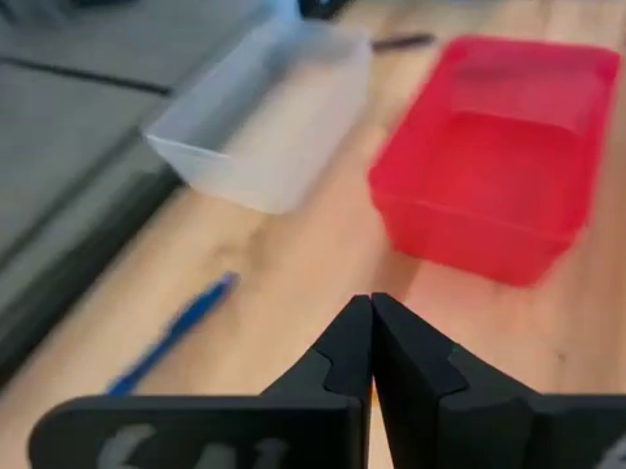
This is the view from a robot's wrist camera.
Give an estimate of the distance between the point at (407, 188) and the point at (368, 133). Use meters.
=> 0.088 meters.
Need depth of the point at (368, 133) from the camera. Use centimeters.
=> 38.9 centimeters.
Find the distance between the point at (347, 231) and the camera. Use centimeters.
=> 32.3 centimeters.
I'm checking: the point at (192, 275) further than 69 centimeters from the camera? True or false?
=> False.
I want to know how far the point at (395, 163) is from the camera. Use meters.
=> 0.295 meters.
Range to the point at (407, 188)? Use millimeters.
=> 326 millimeters.
